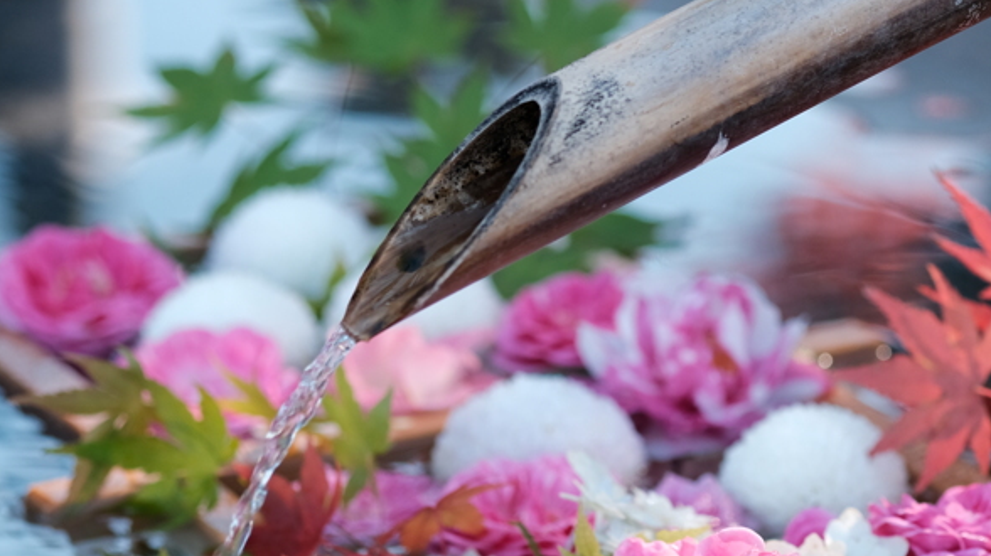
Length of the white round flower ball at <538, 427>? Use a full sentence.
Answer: Measured end to end, the white round flower ball at <538, 427> is approximately 4.6 centimeters.
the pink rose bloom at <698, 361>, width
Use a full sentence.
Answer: The physical width of the pink rose bloom at <698, 361> comes out to 6.0 centimeters.
